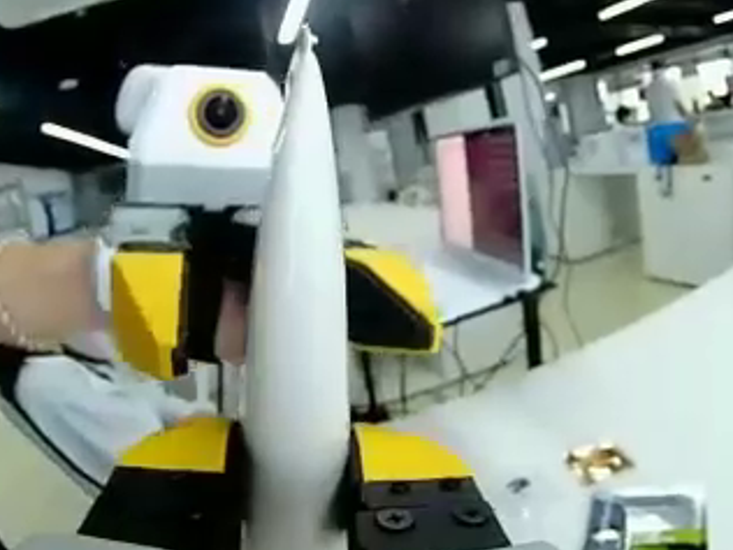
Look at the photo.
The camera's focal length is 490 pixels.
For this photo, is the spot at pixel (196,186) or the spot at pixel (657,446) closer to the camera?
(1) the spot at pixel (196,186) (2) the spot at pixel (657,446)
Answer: (1) the spot at pixel (196,186)
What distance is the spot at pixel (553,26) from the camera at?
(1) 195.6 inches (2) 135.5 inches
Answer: (1) 195.6 inches
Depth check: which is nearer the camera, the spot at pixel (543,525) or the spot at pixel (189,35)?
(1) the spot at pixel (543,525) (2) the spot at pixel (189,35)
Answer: (1) the spot at pixel (543,525)
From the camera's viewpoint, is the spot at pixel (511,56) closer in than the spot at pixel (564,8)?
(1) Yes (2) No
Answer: (1) Yes
